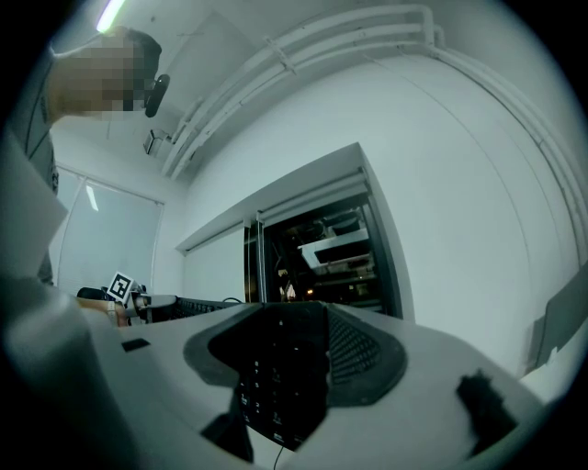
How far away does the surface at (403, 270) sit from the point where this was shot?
The surface at (403, 270) lies at roughly 39 centimetres from the camera.
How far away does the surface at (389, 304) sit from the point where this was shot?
The surface at (389, 304) lies at roughly 54 centimetres from the camera.
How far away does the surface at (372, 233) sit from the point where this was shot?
The surface at (372, 233) lies at roughly 65 centimetres from the camera.
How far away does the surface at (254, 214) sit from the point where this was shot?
The surface at (254, 214) lies at roughly 100 centimetres from the camera.
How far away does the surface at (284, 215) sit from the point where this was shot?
The surface at (284, 215) lies at roughly 90 centimetres from the camera.
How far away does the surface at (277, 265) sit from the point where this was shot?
The surface at (277, 265) lies at roughly 103 centimetres from the camera.
